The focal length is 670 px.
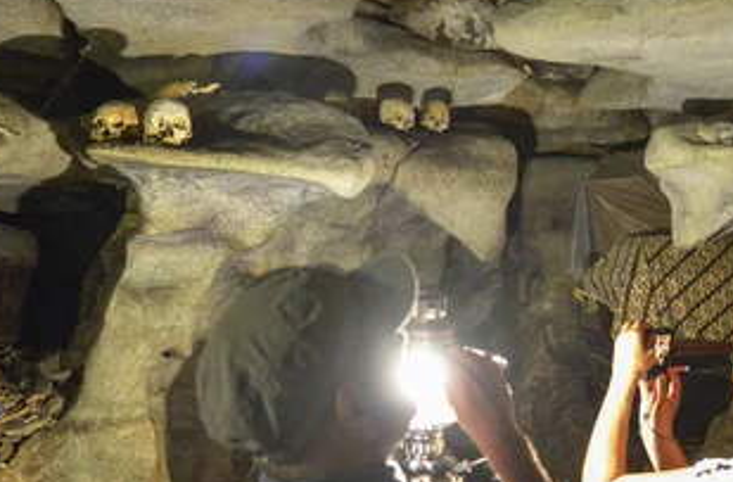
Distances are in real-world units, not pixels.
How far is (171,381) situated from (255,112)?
2.40 meters

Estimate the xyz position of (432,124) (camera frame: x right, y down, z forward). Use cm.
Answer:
(52, -93, 534)

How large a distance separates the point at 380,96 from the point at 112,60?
82.1 inches

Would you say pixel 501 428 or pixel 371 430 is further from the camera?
pixel 501 428

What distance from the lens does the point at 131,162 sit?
409 centimetres

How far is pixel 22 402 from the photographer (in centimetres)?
508

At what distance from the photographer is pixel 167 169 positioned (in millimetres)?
4227

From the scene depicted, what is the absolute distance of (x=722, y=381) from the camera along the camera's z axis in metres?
6.44

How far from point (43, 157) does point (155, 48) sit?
3.55 ft

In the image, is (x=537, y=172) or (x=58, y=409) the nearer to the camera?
(x=58, y=409)

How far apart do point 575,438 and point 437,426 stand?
4.45 meters

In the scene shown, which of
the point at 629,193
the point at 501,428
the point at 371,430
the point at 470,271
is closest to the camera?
the point at 371,430

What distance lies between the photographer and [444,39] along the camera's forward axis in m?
4.94

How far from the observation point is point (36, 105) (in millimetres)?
5089

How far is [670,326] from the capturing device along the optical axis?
5.43m

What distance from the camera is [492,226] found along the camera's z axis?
5.56 metres

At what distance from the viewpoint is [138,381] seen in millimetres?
5154

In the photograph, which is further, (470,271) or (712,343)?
(470,271)

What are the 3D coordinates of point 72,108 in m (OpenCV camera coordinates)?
(-2.32, -1.05, 5.12)

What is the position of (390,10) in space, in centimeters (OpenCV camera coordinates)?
(16, -165, 474)

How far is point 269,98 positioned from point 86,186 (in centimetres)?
218

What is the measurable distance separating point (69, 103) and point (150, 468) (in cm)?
293

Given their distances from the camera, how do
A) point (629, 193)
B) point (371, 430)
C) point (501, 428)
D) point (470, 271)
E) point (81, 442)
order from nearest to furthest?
point (371, 430)
point (501, 428)
point (81, 442)
point (629, 193)
point (470, 271)
